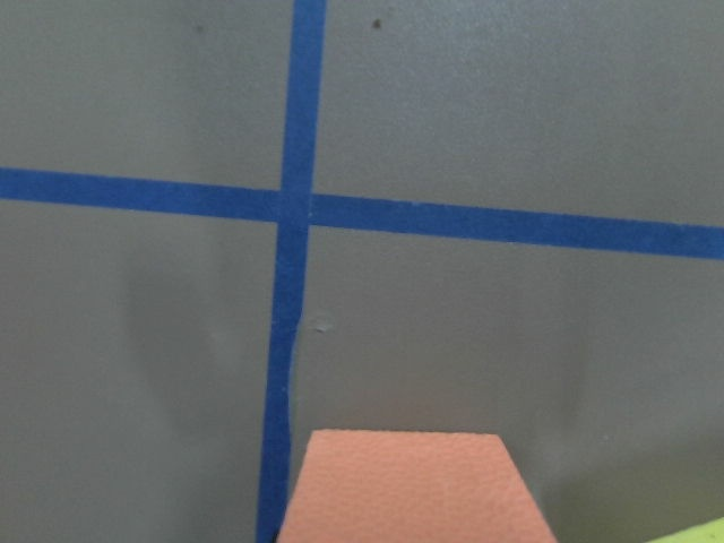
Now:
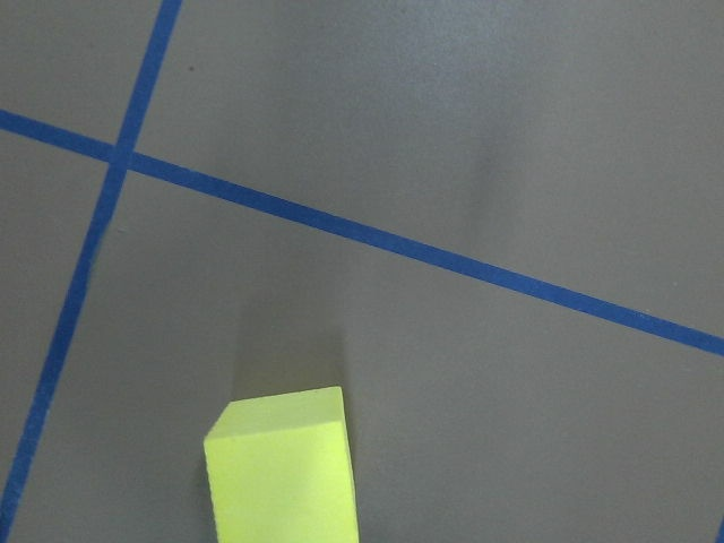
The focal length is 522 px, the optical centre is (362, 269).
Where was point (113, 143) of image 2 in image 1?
[278, 189]
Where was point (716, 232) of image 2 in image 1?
out of view
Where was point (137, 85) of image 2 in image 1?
[295, 81]
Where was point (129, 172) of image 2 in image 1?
[314, 231]
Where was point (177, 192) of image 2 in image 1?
[399, 247]
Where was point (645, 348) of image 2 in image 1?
out of view
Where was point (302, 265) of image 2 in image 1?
[635, 322]
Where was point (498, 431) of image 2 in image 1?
out of view
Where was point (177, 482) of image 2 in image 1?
out of view
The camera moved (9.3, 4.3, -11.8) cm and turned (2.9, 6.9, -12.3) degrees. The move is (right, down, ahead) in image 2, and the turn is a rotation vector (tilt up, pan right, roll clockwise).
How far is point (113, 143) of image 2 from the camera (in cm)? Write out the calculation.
In image 1: (278, 189)
Lens distortion: small
Without the rotation = (278, 189) rotated by (-2.9, -6.9, 12.3) degrees = (230, 191)
Parallax in x = 230 - 113 = 117 px
Pixels from centre = 230 - 362 = -132 px
Depth = (focal length * move right - pixels from centre * move ahead) / parallax = (522 * 9.3 - (-132) * (-11.8)) / 117 = (4854.6 - 1557.6) / 117 = 3297 / 117 = 28.2 cm
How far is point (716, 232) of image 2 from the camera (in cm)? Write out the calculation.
In image 1: out of view, so can't triangulate
Depth ~ 30.5 cm
